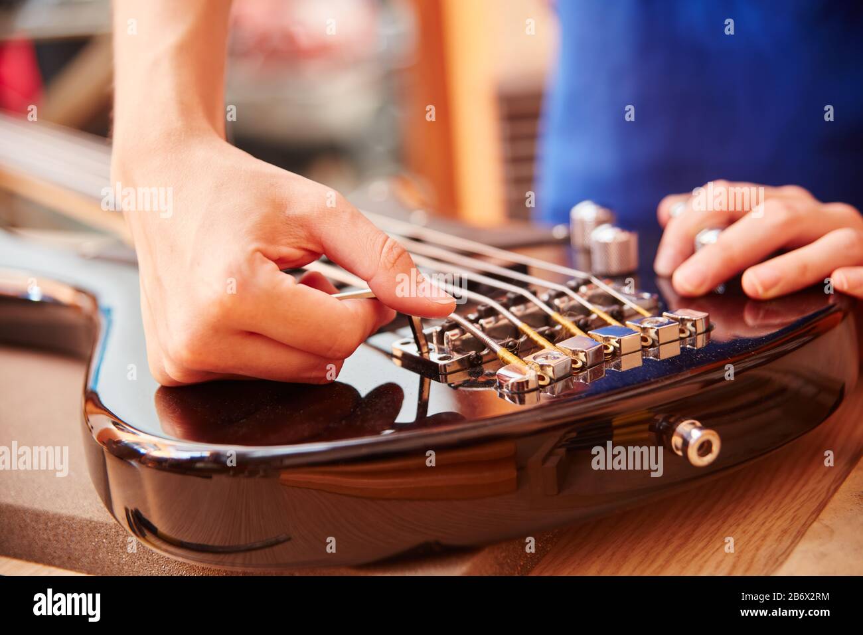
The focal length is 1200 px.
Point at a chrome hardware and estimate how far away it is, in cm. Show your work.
Location: (688, 439)
Endpoints: (654, 421), (718, 454)
Apparent size = √((718 - 654)² + (454 - 421)²) = 72 px
True size ≈ 2.6 cm
Distance = focal length × true size / apparent size = 1200 × 2.6 / 72 = 43.3 cm
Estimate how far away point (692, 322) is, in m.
0.49
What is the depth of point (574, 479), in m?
0.43
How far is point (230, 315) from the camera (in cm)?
43.9
